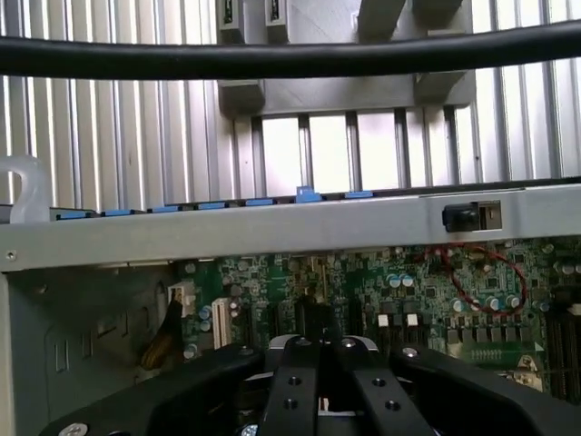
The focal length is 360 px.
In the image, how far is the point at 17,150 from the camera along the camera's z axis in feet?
0.994

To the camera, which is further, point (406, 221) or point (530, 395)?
point (406, 221)

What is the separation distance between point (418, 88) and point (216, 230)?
0.228 m

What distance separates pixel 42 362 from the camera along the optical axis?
150 millimetres

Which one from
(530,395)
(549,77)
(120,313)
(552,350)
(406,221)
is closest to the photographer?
(530,395)

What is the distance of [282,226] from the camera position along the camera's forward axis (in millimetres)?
123

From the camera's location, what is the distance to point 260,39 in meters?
0.292

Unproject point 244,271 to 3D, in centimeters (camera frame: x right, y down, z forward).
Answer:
(-3.5, 3.8, 27.8)

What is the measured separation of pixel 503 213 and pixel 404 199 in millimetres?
34

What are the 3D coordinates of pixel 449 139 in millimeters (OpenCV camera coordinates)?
(130, -67, 290)

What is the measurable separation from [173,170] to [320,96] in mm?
136

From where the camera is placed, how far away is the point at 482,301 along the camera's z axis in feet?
0.868

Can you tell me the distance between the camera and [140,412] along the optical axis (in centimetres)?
7.7

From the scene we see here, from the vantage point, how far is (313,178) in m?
0.293

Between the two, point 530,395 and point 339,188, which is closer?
point 530,395

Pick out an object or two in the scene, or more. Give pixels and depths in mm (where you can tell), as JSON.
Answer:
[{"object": "motherboard", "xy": [408, 292], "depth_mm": 268}, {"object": "black cable", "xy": [291, 57]}]

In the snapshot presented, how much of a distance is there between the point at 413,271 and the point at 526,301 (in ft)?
0.281

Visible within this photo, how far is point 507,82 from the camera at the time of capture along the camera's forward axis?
0.945 feet
